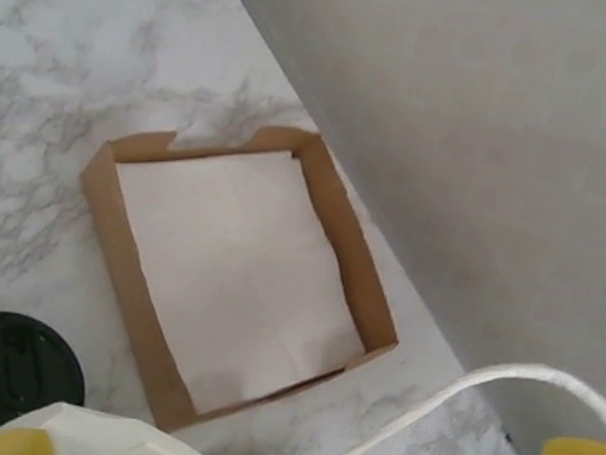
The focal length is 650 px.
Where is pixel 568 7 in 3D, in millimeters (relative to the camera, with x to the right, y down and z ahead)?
(224, -185, 556)

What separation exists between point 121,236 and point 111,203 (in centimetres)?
2.5

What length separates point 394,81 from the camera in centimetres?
68.6

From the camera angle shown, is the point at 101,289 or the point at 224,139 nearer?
the point at 101,289

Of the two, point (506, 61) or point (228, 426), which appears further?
point (506, 61)

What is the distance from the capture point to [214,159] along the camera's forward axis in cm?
54.5

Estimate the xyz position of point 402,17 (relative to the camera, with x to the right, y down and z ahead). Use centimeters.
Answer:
(9.9, -20.9, 65.7)

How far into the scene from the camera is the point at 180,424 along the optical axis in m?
0.422

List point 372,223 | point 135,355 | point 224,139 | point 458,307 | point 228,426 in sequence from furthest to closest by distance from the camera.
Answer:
1. point 458,307
2. point 372,223
3. point 224,139
4. point 228,426
5. point 135,355

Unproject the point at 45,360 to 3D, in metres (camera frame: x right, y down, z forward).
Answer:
(-0.146, 0.075, 0.359)

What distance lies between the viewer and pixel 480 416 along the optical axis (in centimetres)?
65.1

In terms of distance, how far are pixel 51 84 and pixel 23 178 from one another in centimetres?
8.9

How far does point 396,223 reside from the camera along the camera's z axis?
0.745 metres

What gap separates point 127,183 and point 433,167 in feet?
1.119

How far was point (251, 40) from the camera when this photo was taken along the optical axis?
66.5 centimetres

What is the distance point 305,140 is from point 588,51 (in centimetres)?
25.2

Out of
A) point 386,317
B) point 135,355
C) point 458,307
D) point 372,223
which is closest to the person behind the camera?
point 135,355

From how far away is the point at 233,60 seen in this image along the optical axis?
0.636 m

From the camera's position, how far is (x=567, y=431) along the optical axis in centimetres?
66.2

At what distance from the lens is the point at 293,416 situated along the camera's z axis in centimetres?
51.6

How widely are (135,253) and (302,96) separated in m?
0.363

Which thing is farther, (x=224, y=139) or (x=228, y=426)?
(x=224, y=139)

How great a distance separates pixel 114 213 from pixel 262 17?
1.259ft
